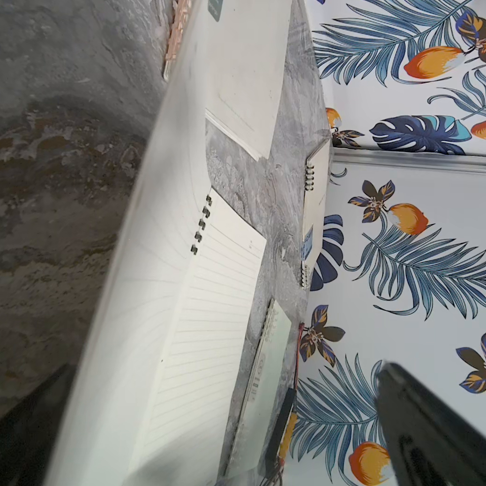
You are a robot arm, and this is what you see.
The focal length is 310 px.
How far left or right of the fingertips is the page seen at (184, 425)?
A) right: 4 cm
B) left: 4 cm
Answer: B) left: 4 cm
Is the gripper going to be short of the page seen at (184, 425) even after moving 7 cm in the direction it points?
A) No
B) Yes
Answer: B) Yes
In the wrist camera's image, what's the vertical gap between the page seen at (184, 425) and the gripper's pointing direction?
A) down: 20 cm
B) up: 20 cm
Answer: A) down: 20 cm
